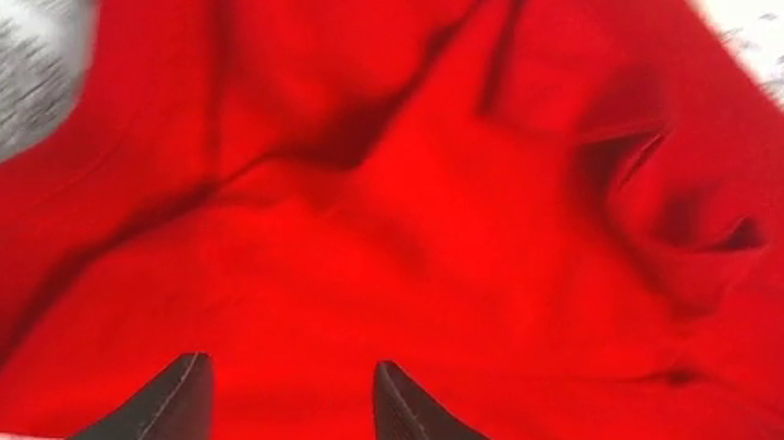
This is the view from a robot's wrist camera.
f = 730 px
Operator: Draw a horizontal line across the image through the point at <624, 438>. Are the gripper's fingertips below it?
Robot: No.
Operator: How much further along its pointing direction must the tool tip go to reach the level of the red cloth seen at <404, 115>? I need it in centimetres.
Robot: 7.6 cm.
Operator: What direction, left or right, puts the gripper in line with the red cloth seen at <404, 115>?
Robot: Right.
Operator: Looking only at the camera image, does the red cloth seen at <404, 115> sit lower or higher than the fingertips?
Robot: Higher.
